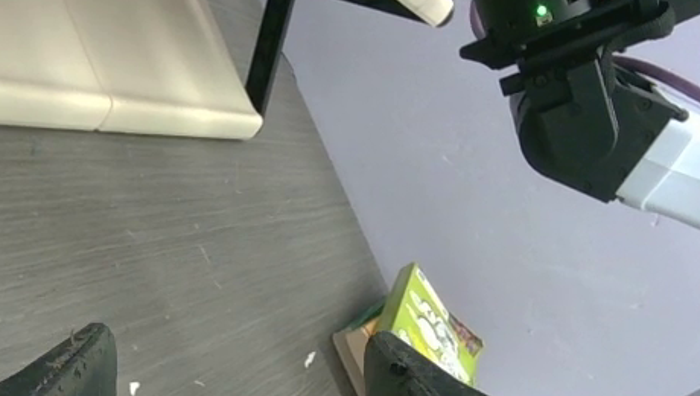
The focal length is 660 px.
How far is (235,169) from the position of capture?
0.62 m

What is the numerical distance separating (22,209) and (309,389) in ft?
1.00

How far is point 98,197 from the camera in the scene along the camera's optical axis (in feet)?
1.39

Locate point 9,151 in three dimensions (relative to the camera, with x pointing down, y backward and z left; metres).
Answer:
(-0.029, -0.369, 0.202)

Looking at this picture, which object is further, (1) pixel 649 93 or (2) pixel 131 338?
(2) pixel 131 338

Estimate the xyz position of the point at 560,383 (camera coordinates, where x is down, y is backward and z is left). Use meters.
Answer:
(0.221, -0.807, -0.247)

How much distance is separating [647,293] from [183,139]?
539mm

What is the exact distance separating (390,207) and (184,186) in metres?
0.38

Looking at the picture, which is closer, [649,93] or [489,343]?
[649,93]

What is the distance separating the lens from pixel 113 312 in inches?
15.29

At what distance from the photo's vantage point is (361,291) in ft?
2.54

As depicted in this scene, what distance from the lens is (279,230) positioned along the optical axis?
650 mm

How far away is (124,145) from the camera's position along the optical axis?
1.560ft

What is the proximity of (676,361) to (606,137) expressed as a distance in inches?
20.11

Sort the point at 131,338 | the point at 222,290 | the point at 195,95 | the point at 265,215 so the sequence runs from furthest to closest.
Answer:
the point at 265,215 → the point at 195,95 → the point at 222,290 → the point at 131,338

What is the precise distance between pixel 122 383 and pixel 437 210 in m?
0.54

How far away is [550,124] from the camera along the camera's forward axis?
0.36 m

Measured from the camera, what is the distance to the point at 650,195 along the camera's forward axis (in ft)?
1.24

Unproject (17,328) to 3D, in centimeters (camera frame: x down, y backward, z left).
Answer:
(6.7, -31.7, 17.4)

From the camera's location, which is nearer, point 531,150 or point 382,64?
point 531,150

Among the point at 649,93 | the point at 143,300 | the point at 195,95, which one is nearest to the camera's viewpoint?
the point at 649,93

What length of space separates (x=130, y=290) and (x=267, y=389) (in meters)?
0.15

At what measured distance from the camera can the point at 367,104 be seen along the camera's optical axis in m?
0.87
